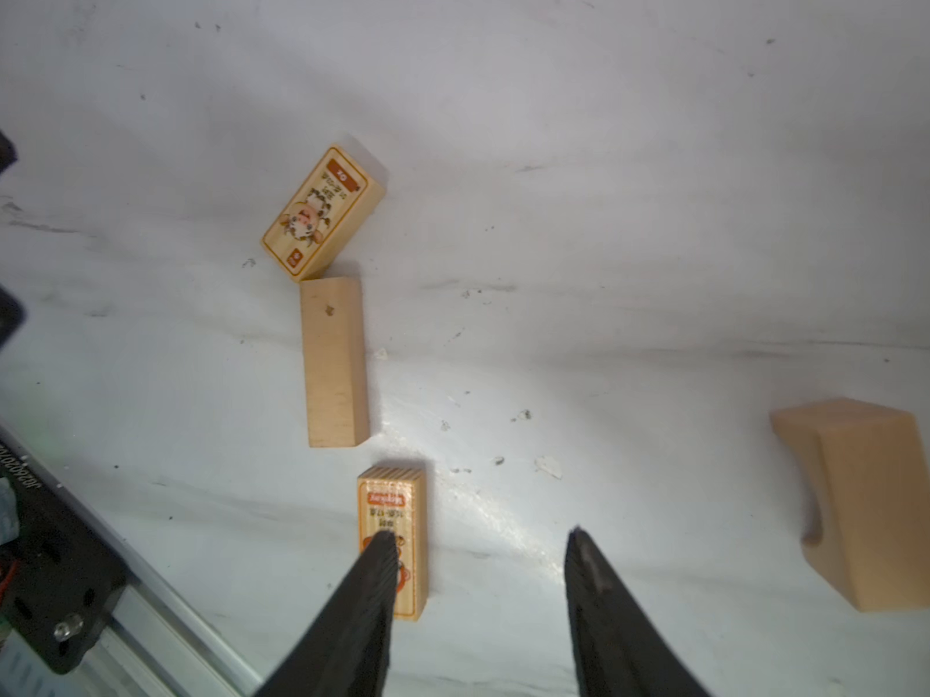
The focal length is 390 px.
1. From the camera's view, to which side is the arch block located at <862, 501> displaced from the gripper, left or right?
right
2. If I put my fingers on the right side of the printed block located at <390, 501>, from the camera's view, are they between the printed block located at <390, 501> and the arch block located at <862, 501>?
yes
